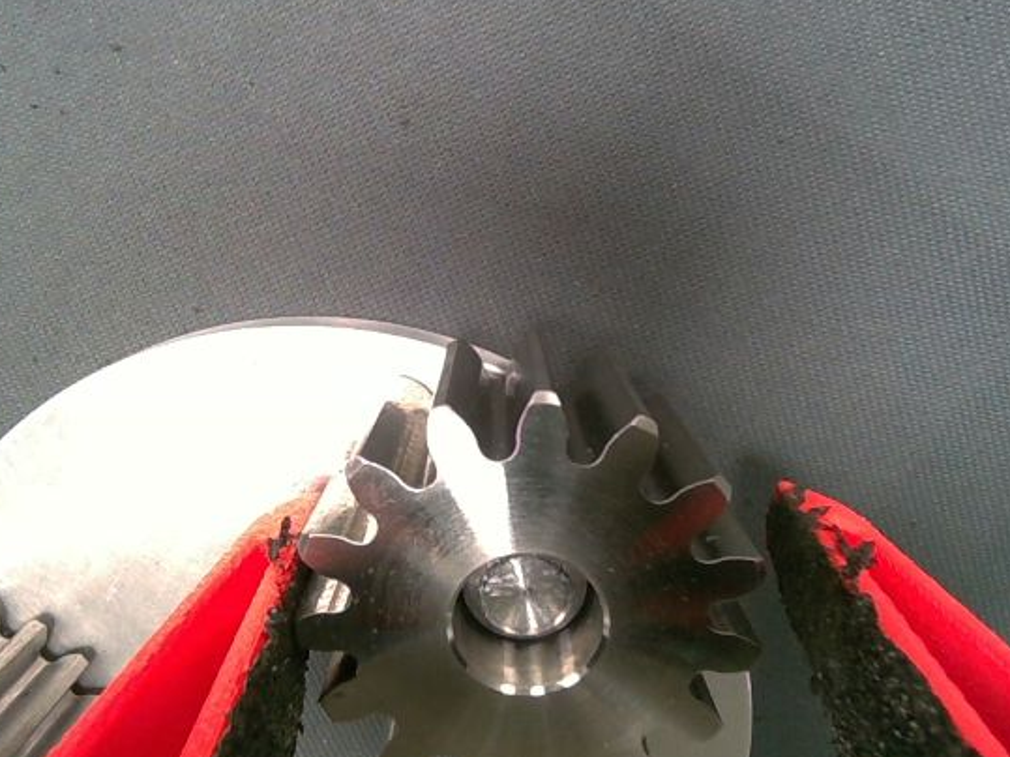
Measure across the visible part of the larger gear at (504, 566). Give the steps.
Real size ≈ 4.7 cm
Edge pixels: (300, 552), (752, 584)
Size in pixels = √((752 - 300)² + (584 - 552)²) = 453 px
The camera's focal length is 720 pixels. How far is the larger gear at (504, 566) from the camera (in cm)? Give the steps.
Depth = focal length · real size / size in pixels = 720 · 4.7 / 453 = 7.5 cm
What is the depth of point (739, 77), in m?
0.100
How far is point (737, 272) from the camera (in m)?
0.106
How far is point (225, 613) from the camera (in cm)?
7.4
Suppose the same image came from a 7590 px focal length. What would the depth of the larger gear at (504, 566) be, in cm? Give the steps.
Depth = focal length · real size / size in pixels = 7590 · 4.7 / 453 = 78.7 cm
